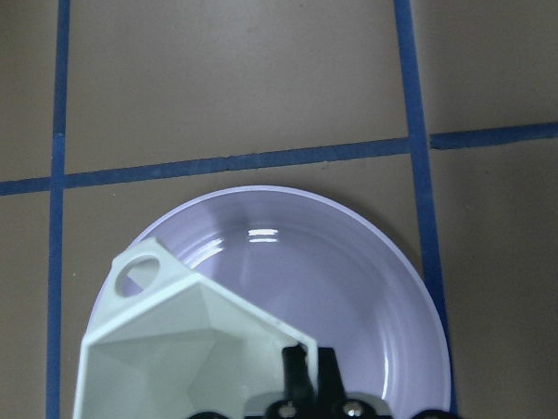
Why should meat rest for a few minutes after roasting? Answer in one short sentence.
Resting helps the meat keep its juices when it is cut.

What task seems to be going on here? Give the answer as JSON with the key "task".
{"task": "moving a pale angular object onto or off a light purple plate"}

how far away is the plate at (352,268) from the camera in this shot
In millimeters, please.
242 millimeters.

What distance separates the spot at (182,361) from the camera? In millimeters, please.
186 millimeters.

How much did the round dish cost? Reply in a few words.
Can't tell from the photo.

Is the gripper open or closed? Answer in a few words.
Mostly closed.

